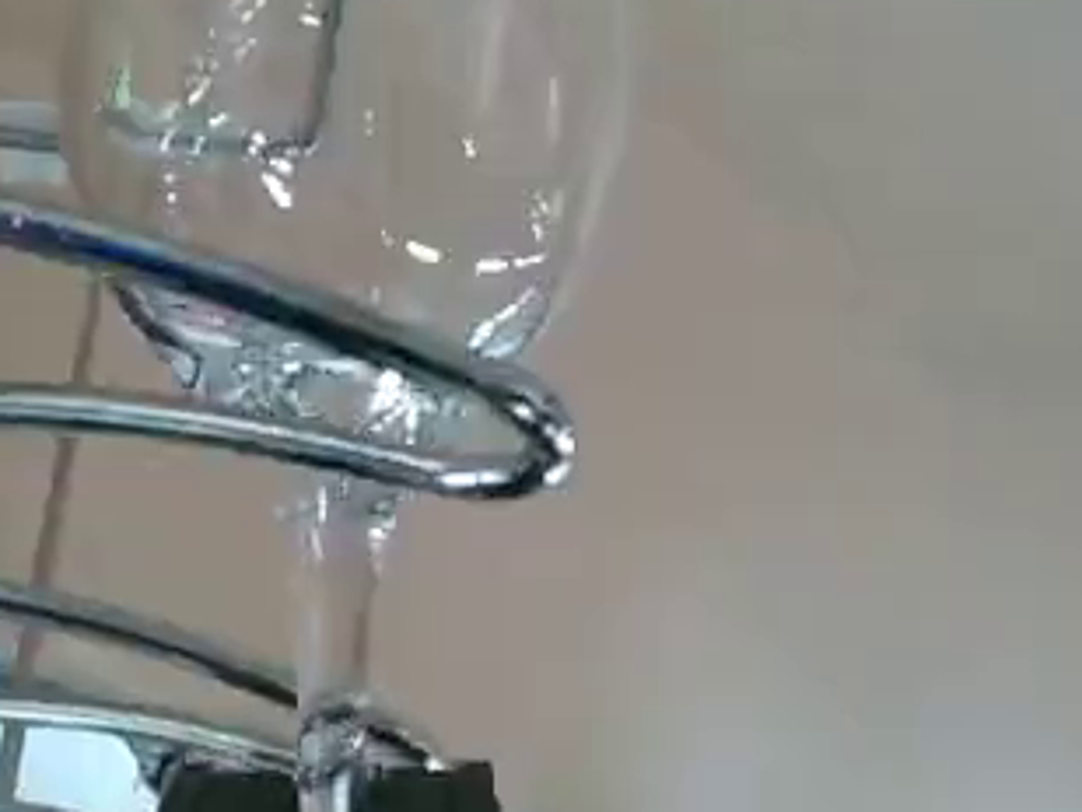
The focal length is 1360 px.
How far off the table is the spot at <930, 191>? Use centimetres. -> 0 centimetres
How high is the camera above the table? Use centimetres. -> 32 centimetres
